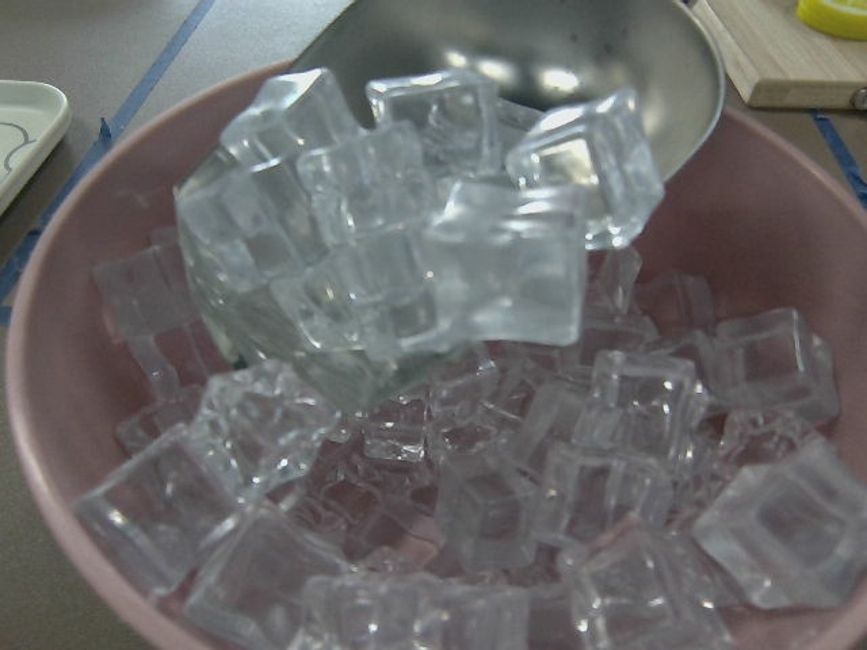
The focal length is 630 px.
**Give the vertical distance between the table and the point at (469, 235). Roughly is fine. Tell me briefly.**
It's 5in up.

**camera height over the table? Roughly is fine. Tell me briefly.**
The camera is at 8in.

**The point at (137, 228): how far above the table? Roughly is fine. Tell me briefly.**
Its height is 3in.

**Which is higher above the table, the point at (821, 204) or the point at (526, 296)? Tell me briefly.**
It's the point at (526, 296).

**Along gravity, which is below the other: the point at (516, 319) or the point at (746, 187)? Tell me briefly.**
It's the point at (746, 187).

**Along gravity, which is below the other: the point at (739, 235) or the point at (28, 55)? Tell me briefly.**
It's the point at (28, 55).

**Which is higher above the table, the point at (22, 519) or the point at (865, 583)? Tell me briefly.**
The point at (865, 583) is higher.

